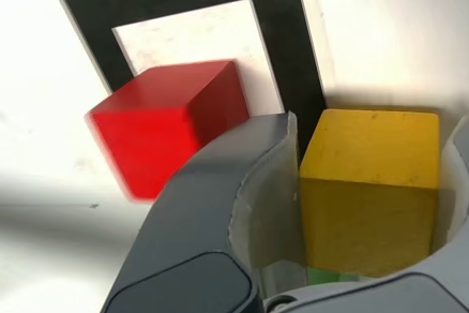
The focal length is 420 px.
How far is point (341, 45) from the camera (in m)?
0.147
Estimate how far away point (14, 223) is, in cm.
27.5
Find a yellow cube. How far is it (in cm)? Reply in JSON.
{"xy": [368, 177], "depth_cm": 11.9}
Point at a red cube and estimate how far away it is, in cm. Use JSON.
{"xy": [174, 108], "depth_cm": 13.1}
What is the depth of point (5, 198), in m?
0.260
